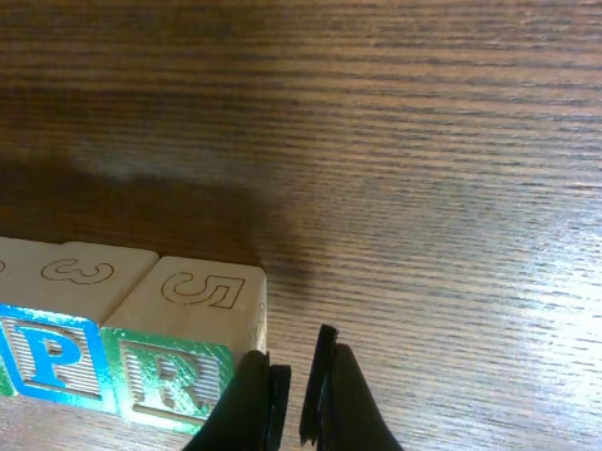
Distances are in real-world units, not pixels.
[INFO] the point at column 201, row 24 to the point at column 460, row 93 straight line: 6 cm
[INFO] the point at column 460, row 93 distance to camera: 8 cm
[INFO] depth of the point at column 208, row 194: 10 cm
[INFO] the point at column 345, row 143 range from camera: 9 cm
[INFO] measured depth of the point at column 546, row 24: 8 cm
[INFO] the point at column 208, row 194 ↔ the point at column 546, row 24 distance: 8 cm
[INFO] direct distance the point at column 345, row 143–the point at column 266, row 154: 2 cm
